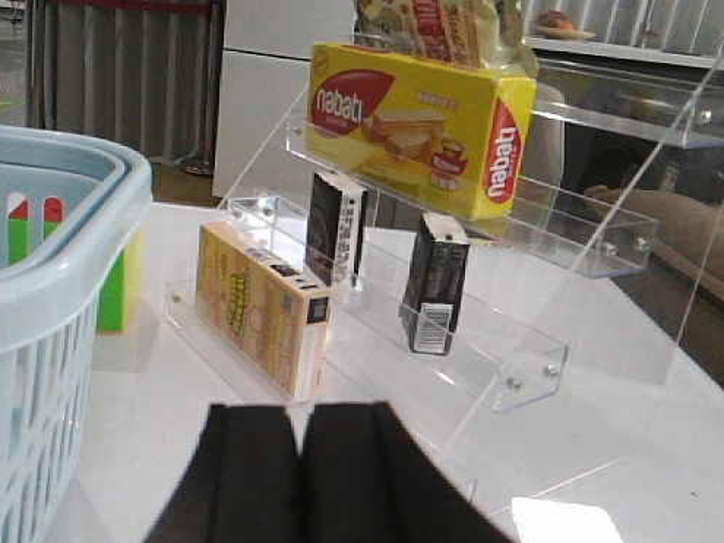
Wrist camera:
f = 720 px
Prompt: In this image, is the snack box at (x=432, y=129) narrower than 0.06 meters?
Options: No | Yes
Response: No

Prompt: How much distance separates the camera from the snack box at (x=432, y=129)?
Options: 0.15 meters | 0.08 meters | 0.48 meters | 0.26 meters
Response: 0.48 meters

